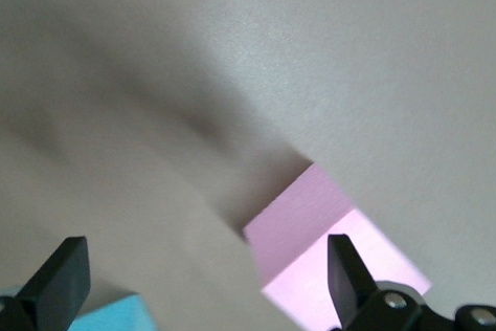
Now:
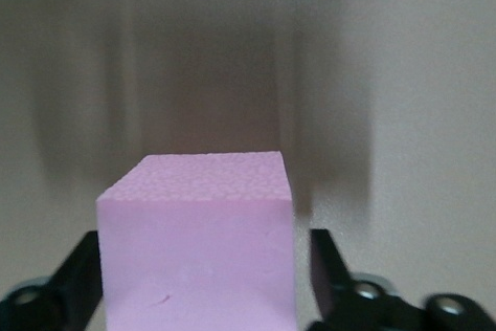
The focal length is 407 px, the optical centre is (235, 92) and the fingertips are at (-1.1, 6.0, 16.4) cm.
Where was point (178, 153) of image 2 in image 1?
[259, 211]
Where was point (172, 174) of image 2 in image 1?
[276, 235]
